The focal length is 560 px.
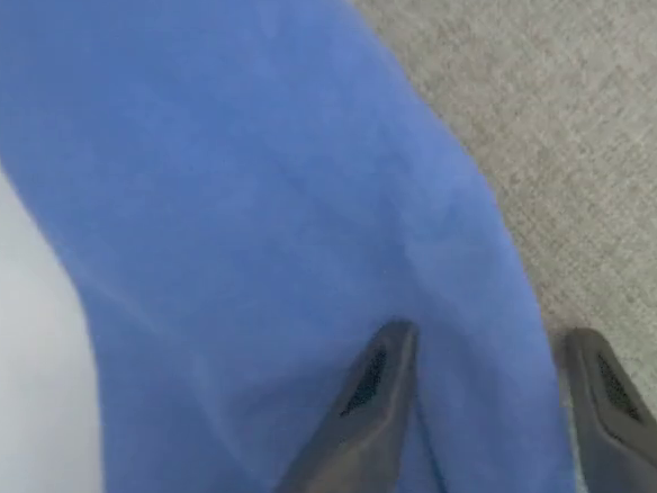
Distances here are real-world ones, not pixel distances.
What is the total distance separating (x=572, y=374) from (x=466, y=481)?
0.027 metres

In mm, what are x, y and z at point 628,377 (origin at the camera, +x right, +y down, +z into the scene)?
(47, 21, 78)

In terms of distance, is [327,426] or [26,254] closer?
[327,426]

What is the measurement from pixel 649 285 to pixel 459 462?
0.046 metres

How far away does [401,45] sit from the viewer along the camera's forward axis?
0.299ft

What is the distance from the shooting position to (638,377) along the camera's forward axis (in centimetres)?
8.6

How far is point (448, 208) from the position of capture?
90mm

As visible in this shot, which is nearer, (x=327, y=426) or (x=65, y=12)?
(x=327, y=426)

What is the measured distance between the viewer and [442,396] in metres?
0.093

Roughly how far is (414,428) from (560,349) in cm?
2.9

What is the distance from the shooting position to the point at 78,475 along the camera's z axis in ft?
0.320

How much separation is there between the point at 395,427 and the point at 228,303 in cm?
3.5

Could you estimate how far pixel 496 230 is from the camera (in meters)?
0.089

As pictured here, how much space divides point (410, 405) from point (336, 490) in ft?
0.072

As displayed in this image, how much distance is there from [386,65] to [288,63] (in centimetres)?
1.6

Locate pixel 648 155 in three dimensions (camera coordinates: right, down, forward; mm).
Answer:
(55, -16, 88)

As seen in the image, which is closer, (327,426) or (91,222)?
(327,426)

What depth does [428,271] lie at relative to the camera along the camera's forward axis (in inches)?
3.68

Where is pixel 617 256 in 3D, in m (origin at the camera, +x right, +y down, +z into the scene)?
(0.049, 0.001, 0.087)

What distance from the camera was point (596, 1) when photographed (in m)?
0.090

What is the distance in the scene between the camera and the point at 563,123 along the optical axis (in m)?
0.089
